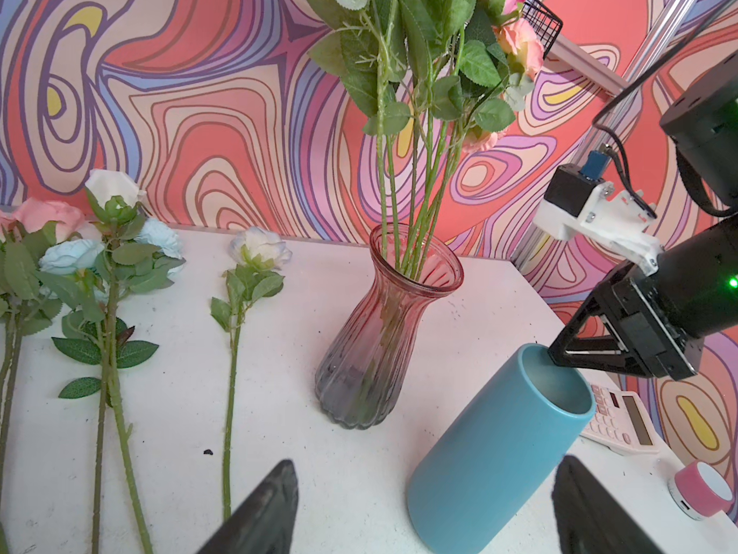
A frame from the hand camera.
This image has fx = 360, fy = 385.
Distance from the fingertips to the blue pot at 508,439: 21.6 cm.
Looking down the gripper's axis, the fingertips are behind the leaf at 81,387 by 19.1 cm.
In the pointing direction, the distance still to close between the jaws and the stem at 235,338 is 30.2 cm.
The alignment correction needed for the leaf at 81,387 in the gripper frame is 31.5 cm left and 14.8 cm down.
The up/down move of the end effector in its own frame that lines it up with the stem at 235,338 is 17.7 cm down.
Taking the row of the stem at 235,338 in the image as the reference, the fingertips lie below it.
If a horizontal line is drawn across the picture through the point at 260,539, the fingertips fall above it.
